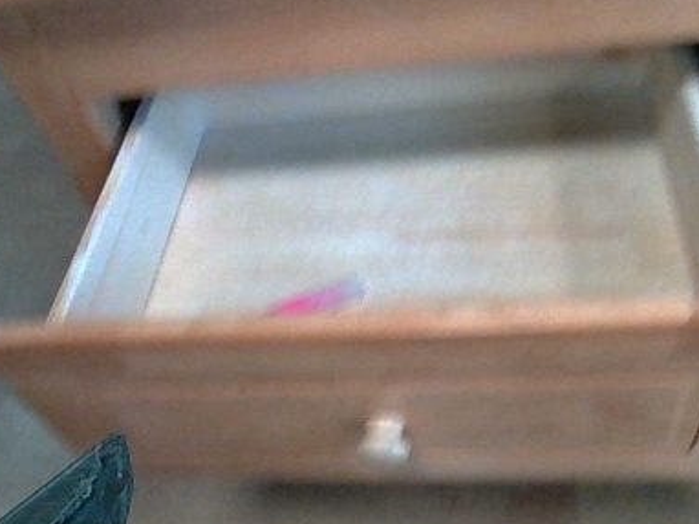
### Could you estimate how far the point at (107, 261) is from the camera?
16.8in.

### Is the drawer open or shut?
It is open.

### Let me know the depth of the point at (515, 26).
14.9in.

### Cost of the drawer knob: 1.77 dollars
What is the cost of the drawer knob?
The drawer knob costs 1.77 dollars.

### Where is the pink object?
The pink object is inside the wooden drawer, near its front panel.

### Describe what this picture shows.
A blurry view of a pulled-out wooden drawer with a pale knob, holding a small pink and whitish object, with a dark gripper tip at the lower left.

